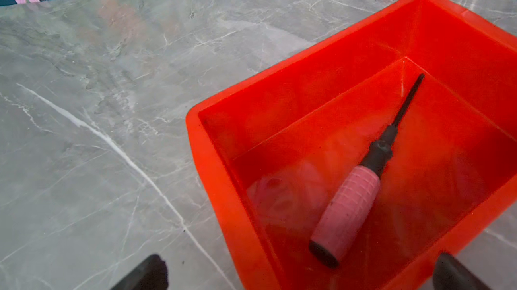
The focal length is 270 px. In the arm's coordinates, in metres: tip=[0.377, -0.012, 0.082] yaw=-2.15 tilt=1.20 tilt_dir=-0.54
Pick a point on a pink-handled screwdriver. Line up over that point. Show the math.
Pink-handled screwdriver: pixel (356, 189)
Where the gripper would land: (288, 277)
Gap right in the picture ≈ 0.036 m
Gap up in the picture ≈ 0.050 m
Picture right, in the arm's axes = (cos(yaw), sin(yaw)) = (cos(-2.15), sin(-2.15)) = (-0.547, -0.837)
Picture up, in the arm's axes = (-sin(yaw), cos(yaw)) = (0.837, -0.547)
Move = gap right × picture right + gap up × picture up = 0.036 × (-0.547, -0.837) + 0.050 × (0.837, -0.547) = (0.022, -0.057) m
Target = tip + move = (0.377, -0.012) + (0.022, -0.057) = (0.399, -0.069) m
Length of the move = √(0.022² + (-0.057)²) = 0.061 m
Lined up before the move (within 0.02 m)? 0.061 ≥ 0.02, so no
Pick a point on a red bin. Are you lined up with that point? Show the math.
Red bin: pixel (508, 49)
Where the gripper would land: (288, 277)
Gap right in the picture ≈ 0.133 m
Gap up in the picture ≈ 0.112 m
Picture right, in the arm's axes = (cos(yaw), sin(yaw)) = (cos(-2.15), sin(-2.15)) = (-0.547, -0.837)
Picture up, in the arm's axes = (-sin(yaw), cos(yaw)) = (0.837, -0.547)
Move = gap right × picture right + gap up × picture up = 0.133 × (-0.547, -0.837) + 0.112 × (0.837, -0.547) = (0.021, -0.173) m
Target = tip + move = (0.377, -0.012) + (0.021, -0.173) = (0.398, -0.185) m
Length of the move = √(0.021² + (-0.173)²) = 0.174 m
Lined up (within 0.02 m)? 0.174 ≥ 0.02, so no
